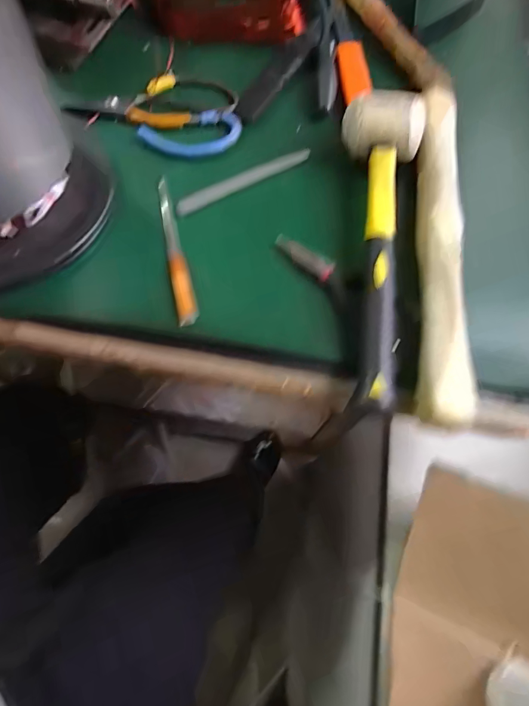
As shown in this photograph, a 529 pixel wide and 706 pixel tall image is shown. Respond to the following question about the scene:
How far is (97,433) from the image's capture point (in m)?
1.030

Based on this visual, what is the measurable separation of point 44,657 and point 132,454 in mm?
677

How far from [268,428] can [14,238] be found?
0.792 m

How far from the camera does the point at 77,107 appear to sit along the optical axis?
1.292ft

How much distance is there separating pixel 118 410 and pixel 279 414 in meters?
0.422

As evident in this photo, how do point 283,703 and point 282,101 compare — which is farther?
point 283,703

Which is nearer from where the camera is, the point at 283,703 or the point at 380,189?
the point at 380,189

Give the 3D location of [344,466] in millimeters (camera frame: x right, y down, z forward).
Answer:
(181, 256, 912)

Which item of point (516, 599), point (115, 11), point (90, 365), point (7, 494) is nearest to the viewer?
point (516, 599)

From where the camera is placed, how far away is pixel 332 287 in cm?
32.3

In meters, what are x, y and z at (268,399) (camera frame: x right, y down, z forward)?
(0.011, 0.127, 1.111)

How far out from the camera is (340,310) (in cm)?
32.0

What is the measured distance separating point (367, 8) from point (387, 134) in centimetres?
24.2

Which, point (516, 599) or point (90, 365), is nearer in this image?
point (516, 599)

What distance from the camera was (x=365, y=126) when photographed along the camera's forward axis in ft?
1.149

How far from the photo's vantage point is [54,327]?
1.011 feet

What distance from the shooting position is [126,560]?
18.68 inches

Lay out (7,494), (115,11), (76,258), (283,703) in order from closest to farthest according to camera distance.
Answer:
(76,258) < (115,11) < (7,494) < (283,703)

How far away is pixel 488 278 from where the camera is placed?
0.904 meters

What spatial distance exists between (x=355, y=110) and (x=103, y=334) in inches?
11.21

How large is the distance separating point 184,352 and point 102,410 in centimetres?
82.8

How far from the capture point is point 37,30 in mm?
407

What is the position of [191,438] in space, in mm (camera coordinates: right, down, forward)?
(-188, 219, 1042)
